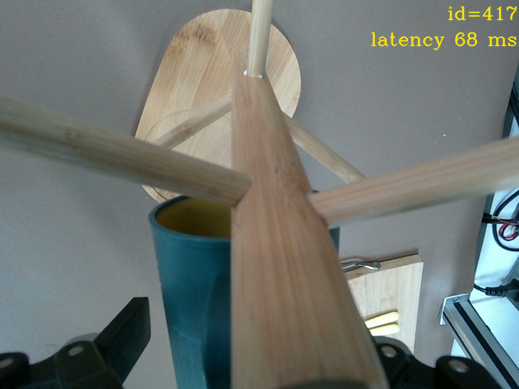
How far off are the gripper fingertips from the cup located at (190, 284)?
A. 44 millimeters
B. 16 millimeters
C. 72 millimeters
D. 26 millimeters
C.
